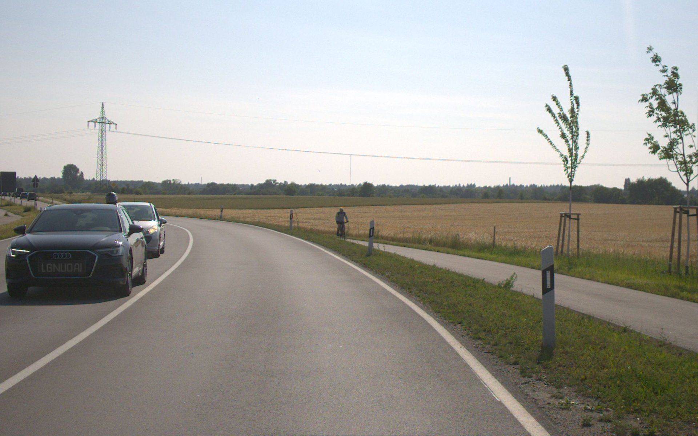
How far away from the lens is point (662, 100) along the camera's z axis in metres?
31.5

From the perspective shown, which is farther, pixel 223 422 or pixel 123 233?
pixel 123 233

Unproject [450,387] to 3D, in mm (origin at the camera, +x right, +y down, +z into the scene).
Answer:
(841, 1401, 10072)

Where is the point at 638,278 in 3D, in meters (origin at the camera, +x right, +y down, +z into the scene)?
(6.81, 1.49, 29.04)

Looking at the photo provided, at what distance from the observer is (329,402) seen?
30.7ft

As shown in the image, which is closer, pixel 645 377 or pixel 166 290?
pixel 645 377

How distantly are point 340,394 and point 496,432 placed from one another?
182 centimetres

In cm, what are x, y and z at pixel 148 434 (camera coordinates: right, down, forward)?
(-127, 140, 798)

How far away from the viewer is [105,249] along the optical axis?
1885cm

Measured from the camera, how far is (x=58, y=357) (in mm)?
11827

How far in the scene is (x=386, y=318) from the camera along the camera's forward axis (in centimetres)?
1579

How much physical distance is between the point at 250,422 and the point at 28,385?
249 cm

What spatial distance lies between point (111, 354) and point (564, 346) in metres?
4.58

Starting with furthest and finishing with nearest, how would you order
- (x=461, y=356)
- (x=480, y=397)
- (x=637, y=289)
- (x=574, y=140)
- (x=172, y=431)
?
(x=574, y=140)
(x=637, y=289)
(x=461, y=356)
(x=480, y=397)
(x=172, y=431)

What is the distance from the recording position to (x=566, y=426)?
8533 mm

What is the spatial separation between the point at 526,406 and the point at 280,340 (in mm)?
4585

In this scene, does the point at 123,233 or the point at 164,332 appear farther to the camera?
the point at 123,233

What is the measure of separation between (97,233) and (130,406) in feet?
34.5

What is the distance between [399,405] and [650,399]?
77.5 inches

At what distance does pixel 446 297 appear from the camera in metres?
19.2

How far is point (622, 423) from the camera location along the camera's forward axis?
28.1ft

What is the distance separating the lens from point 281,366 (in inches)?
444

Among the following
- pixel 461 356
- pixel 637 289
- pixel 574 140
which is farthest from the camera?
pixel 574 140
